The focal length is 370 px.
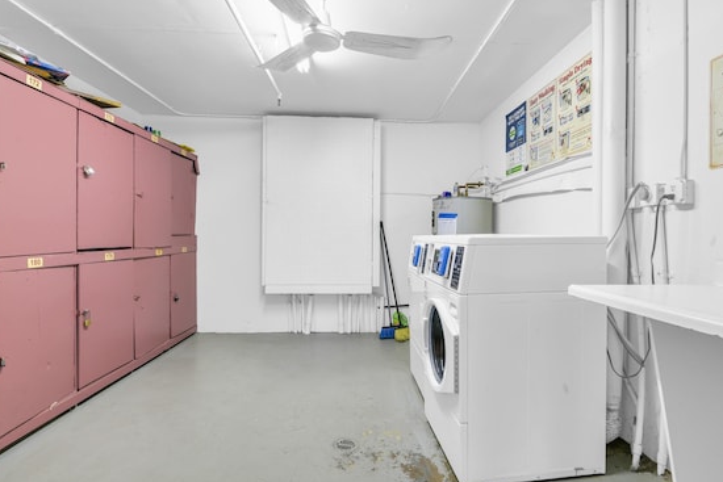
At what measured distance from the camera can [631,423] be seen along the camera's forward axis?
181 cm

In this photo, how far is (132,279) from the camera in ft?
9.81

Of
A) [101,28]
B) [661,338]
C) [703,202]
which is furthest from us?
[101,28]

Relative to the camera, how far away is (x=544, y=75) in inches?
104

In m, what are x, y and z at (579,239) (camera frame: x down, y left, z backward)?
(-0.01, -0.97, -1.61)

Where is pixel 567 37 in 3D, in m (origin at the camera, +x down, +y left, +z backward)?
(-1.30, -1.31, -2.26)

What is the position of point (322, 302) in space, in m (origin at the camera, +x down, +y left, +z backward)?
(0.67, 0.41, -4.11)

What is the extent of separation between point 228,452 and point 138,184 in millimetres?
2189

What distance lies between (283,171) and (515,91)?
2333 millimetres

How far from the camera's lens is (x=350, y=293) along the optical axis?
3958 mm

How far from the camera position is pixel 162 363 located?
3228 millimetres

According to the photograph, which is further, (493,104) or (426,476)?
(493,104)

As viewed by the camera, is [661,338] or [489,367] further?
[489,367]

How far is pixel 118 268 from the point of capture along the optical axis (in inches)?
111

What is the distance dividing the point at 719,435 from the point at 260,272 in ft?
12.3

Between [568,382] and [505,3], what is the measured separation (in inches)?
76.2

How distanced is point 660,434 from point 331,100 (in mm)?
3307

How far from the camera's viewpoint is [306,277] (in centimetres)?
386

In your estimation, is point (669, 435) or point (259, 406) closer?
point (669, 435)

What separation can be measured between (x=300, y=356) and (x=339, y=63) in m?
2.44

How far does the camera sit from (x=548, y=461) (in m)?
1.60

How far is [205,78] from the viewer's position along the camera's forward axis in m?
3.07

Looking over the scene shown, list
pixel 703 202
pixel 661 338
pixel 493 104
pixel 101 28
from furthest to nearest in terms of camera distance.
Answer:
pixel 493 104, pixel 101 28, pixel 703 202, pixel 661 338
